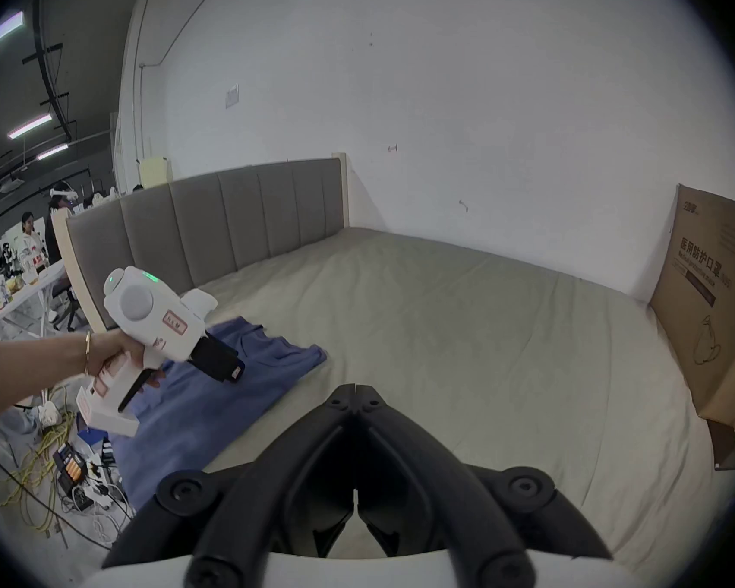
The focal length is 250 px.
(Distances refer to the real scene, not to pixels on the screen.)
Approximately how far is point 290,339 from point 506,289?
578 millimetres

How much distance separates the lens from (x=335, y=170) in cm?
109.6

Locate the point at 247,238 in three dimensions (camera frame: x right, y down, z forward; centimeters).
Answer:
(-43.0, -19.9, 79.7)

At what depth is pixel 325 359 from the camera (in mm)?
420

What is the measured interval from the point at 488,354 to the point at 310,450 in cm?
43.6

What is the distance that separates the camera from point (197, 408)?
28.8 cm

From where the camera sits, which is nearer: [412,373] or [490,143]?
[412,373]

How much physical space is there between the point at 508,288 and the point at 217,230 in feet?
3.004

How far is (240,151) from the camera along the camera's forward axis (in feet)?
4.363

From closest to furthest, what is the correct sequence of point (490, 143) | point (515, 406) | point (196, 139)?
point (515, 406) < point (490, 143) < point (196, 139)

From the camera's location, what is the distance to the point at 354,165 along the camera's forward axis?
3.400ft

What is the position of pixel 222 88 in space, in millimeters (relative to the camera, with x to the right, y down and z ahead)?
(-1017, -1470, 1134)

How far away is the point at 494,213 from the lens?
0.845 metres

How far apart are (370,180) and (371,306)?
2.337 feet

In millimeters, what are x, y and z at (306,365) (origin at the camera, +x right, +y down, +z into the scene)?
(-102, 121, 394)

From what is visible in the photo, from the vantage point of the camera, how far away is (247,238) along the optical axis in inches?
31.53

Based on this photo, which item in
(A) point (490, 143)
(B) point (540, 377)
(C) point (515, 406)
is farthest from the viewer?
(A) point (490, 143)

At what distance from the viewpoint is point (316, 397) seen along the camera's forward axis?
13.74 inches

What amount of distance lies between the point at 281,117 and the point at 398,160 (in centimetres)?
74.3

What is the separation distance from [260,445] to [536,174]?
107.6 centimetres

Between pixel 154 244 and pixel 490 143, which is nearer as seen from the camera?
pixel 154 244

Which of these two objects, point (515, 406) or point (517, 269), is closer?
point (515, 406)

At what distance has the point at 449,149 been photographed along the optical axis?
81.4cm
